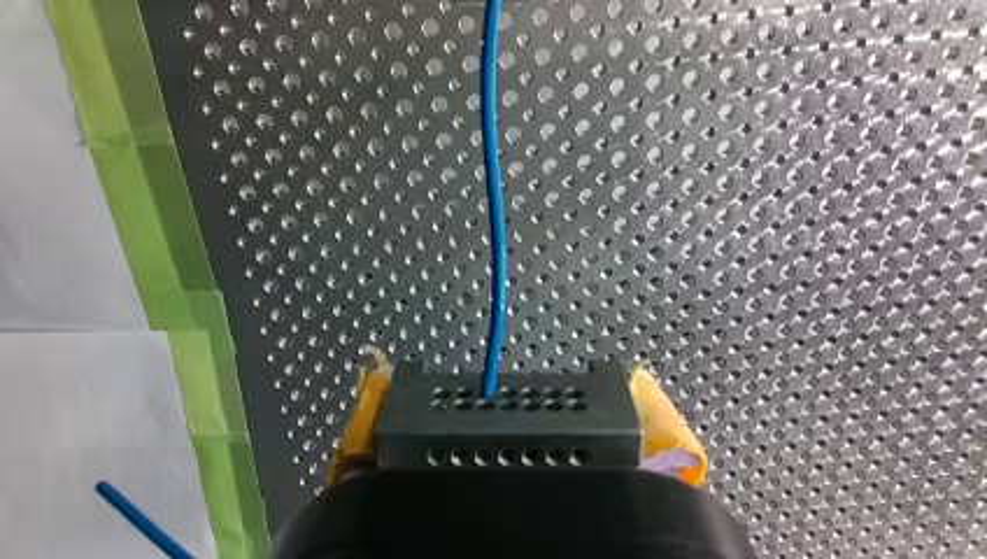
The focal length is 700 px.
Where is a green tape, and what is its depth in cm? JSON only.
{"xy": [96, 26], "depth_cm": 38.1}
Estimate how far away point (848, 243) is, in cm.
42.6
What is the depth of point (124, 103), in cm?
39.7
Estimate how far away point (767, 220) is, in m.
0.421
